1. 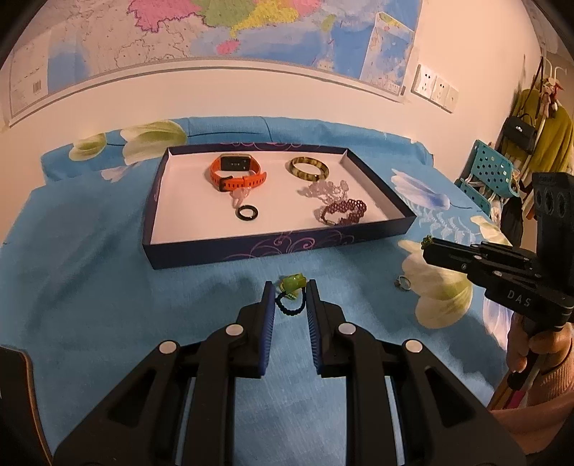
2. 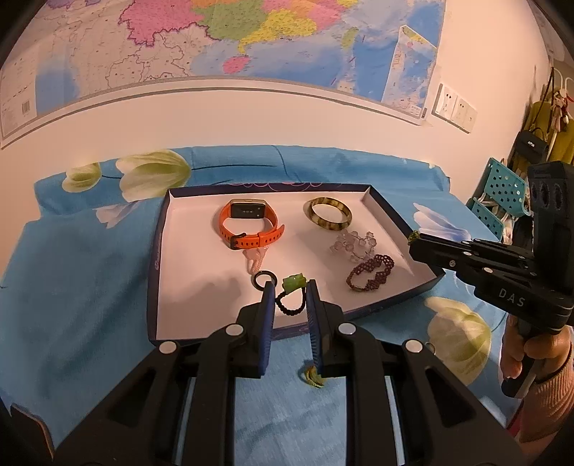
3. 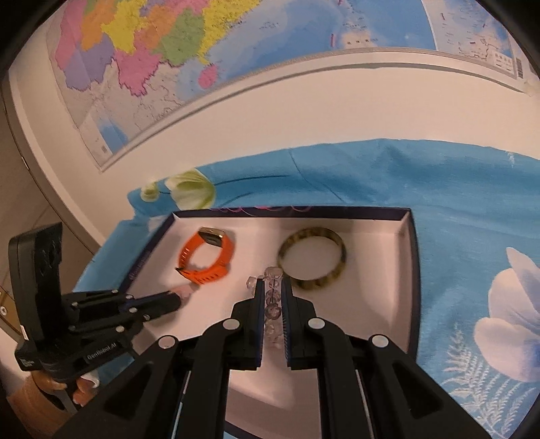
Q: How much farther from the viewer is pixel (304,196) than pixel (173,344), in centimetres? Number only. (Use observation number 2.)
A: 23.7
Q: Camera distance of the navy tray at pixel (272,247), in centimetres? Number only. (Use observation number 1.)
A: 19.3
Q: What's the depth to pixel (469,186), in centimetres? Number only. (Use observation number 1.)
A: 76.5
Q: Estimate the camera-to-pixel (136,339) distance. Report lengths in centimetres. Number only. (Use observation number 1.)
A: 11.8
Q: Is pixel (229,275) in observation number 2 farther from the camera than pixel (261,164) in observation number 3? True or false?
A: false
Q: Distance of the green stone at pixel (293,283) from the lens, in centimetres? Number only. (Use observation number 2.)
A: 12.9
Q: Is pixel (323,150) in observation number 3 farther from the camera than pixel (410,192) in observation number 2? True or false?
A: false
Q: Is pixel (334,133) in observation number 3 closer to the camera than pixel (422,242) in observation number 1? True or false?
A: false
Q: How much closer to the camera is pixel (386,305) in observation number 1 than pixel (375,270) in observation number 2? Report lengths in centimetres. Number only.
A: 5.3
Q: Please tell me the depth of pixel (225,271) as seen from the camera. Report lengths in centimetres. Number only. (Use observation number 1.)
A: 18.0
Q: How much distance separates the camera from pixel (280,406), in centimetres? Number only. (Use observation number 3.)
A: 10.4
